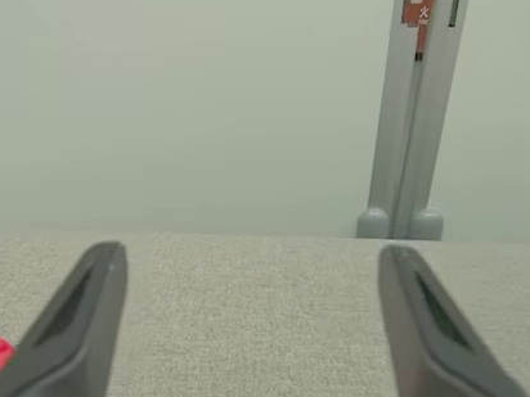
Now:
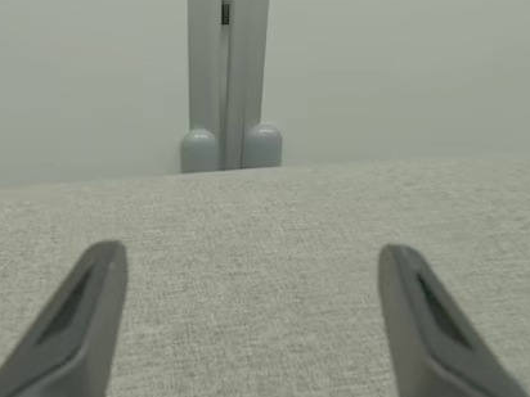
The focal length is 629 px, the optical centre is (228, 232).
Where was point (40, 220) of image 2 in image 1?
[305, 258]
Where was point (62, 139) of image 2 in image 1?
[265, 208]
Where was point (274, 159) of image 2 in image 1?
[435, 236]
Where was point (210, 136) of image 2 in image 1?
[383, 215]
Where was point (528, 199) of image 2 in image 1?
out of view
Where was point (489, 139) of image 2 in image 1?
out of view
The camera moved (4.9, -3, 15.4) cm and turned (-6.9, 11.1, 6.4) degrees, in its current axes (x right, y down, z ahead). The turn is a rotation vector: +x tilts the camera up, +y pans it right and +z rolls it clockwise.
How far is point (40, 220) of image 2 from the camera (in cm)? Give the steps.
Match in image 1: (305, 258)
Lens distortion: small
Without the rotation = (305, 258) rotated by (6.9, -11.1, -6.4) degrees = (181, 180)
Shift in x = 181 − 40 = 141 px
Pixels from centre = 181 − 228 = -47 px
Depth = (focal length × move right − pixels from centre × move ahead) ÷ shift = (629 × 4.9 − (-47) × 15.4) ÷ 141 = (3082.1 − (-723.8)) ÷ 141 = 3805.9 ÷ 141 = 27.0 cm
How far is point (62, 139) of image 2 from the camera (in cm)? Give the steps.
Match in image 1: (265, 208)
Lens distortion: small
Without the rotation = (265, 208) rotated by (6.9, -11.1, -6.4) degrees = (135, 134)
Shift in x = 135 − 62 = 73 px
Pixels from centre = 135 − 228 = -93 px
Depth = (focal length × move right − pixels from centre × move ahead) ÷ shift = (629 × 4.9 − (-93) × 15.4) ÷ 73 = (3082.1 − (-1432.2)) ÷ 73 = 4514.3 ÷ 73 = 61.8 cm
